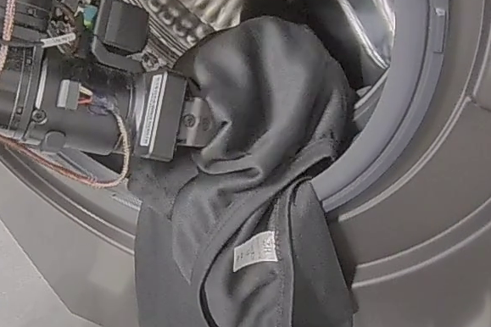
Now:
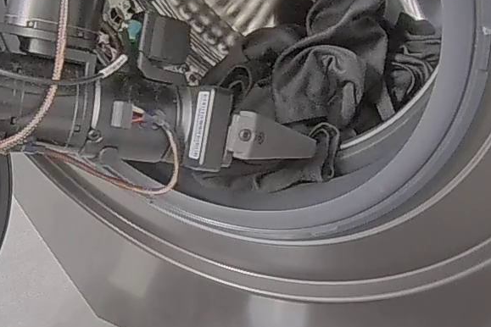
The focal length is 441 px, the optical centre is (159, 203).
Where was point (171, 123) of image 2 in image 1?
[122, 108]
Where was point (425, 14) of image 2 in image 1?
[390, 3]
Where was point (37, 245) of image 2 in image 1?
[8, 243]
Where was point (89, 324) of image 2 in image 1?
[62, 321]
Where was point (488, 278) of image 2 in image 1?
[453, 265]
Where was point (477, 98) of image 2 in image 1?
[433, 81]
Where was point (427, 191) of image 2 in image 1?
[388, 178]
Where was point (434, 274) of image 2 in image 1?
[399, 263]
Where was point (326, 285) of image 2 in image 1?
hidden
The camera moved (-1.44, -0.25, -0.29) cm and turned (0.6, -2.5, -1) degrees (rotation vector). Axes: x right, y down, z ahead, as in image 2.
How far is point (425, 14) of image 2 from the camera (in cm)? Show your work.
Match in image 1: (390, 3)
Lens distortion: too large to triangulate
Estimated depth ~ 37.2 cm
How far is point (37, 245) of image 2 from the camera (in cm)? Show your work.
Match in image 1: (8, 243)
Lens distortion: small
Corrected for the turn = (8, 243) rotated by (-0.6, 2.5, 1) degrees = (28, 245)
Parallax in x = 28 - 37 = -9 px, too small to triangulate
Estimated depth ~ 91.4 cm
